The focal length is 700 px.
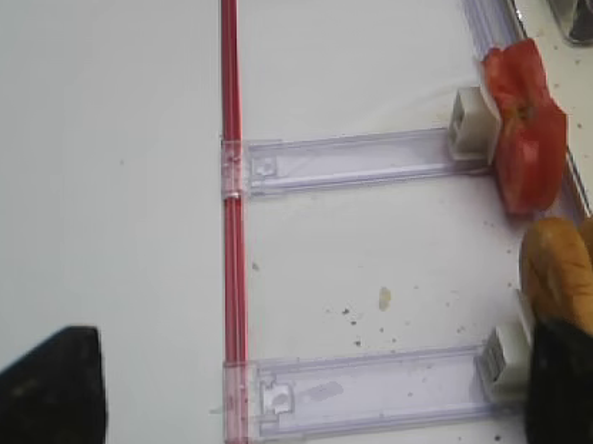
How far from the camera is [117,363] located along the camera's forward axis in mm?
350

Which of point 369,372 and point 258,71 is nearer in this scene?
point 369,372

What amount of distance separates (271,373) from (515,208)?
14.9cm

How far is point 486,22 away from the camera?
0.46 meters

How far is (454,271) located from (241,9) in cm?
24.3

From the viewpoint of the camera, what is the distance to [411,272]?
0.36 m

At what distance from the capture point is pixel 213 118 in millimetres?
431

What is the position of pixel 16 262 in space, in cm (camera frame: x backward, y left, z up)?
(-38.6, 15.2, -2.2)

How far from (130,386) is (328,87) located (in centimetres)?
21.6

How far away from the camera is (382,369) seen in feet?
1.11

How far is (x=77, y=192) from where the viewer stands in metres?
0.41

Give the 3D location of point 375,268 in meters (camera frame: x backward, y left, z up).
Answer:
(-0.368, -0.042, -0.025)

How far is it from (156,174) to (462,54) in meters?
0.21

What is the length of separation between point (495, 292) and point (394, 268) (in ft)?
0.17

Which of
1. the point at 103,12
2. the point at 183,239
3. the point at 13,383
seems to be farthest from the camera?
the point at 103,12

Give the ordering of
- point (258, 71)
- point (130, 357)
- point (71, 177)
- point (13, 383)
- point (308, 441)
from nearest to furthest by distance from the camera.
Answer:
point (13, 383), point (308, 441), point (130, 357), point (71, 177), point (258, 71)

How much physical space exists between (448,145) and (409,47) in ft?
0.28

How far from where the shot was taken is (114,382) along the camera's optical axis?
13.60 inches

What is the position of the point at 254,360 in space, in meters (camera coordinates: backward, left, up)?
(-0.346, 0.021, -0.068)

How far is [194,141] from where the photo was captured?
423 mm

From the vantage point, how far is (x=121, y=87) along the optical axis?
17.77 inches

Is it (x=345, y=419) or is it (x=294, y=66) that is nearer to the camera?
(x=345, y=419)

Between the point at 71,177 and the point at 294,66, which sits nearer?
the point at 71,177
